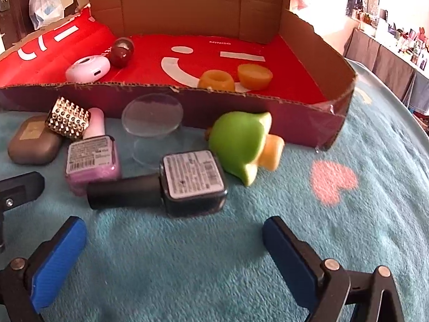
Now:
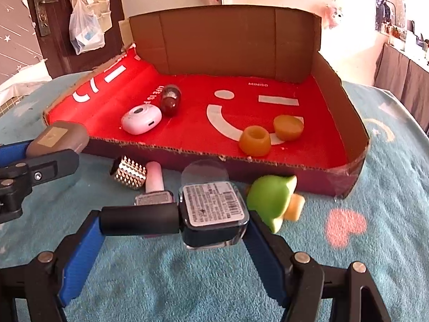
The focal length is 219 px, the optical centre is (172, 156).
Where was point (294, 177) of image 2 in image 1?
[268, 114]
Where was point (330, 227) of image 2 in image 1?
[316, 180]
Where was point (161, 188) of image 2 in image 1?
[101, 133]
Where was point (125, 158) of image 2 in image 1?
[60, 100]
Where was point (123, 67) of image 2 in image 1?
[75, 27]
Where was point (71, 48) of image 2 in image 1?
[29, 24]
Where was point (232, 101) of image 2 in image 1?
[190, 55]
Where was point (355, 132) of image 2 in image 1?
[336, 70]
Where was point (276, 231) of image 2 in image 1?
[250, 183]
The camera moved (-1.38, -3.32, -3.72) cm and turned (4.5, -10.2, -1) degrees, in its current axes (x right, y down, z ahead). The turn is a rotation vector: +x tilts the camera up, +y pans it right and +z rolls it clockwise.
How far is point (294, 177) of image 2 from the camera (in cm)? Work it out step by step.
In image 1: (268, 114)
Lens distortion: too large to triangulate
Depth by eye ≈ 15.4 cm
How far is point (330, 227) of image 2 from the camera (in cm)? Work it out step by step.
In image 1: (316, 180)
Lens distortion: too large to triangulate
Depth by eye ≈ 14.6 cm
